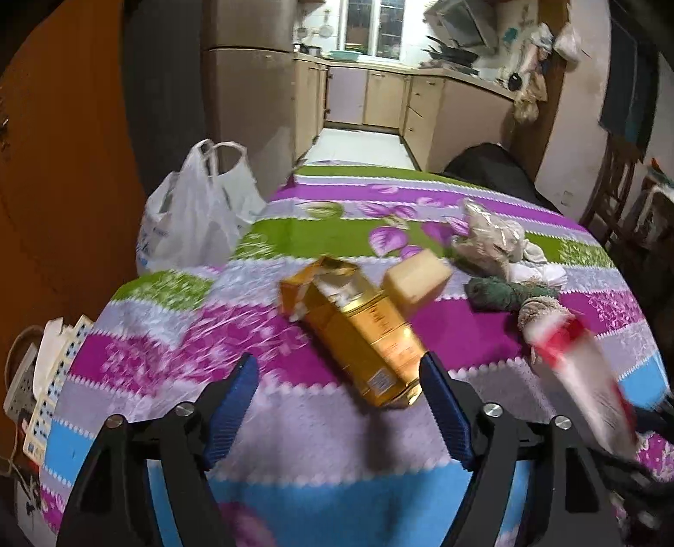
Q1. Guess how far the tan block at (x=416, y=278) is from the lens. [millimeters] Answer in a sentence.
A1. That's 172 mm.

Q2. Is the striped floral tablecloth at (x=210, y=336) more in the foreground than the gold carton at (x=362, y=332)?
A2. No.

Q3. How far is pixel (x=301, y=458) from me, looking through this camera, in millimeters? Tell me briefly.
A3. Roughly 113 mm from the viewpoint.

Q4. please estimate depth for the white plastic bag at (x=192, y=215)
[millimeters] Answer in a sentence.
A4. The depth is 436 mm.

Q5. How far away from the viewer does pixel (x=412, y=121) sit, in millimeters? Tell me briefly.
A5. 1851 mm or so.

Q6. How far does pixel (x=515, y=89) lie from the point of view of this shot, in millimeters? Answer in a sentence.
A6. The depth is 1055 mm.

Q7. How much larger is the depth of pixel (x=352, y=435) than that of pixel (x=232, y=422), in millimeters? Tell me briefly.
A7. Close to 43 mm.

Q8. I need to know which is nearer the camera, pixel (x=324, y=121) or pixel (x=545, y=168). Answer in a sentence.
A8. I'd say pixel (x=545, y=168).

